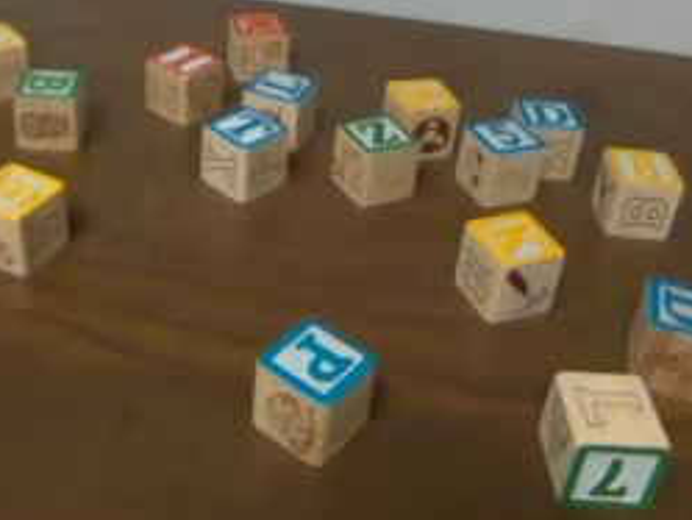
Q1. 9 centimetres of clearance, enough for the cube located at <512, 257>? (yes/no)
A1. Yes

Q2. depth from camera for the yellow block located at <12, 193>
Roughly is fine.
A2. 36 centimetres.

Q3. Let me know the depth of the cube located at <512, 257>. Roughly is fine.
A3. Looks like 35 centimetres.

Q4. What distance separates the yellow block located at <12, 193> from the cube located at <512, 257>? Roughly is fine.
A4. Looks like 20 centimetres.

